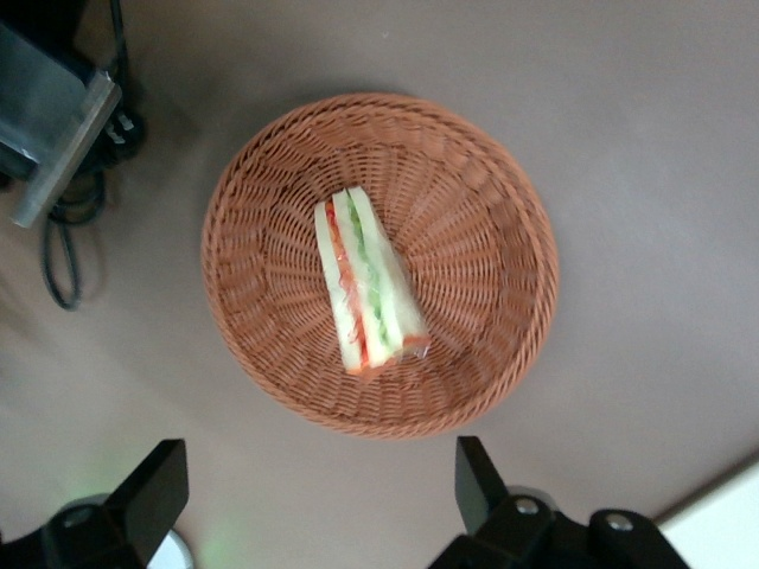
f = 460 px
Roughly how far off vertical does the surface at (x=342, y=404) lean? 36°
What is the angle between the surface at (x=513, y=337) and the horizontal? 62°
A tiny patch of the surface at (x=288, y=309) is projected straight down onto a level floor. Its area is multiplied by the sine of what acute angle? 83°
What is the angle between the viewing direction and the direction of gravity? 21°
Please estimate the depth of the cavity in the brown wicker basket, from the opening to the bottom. 4.2 cm
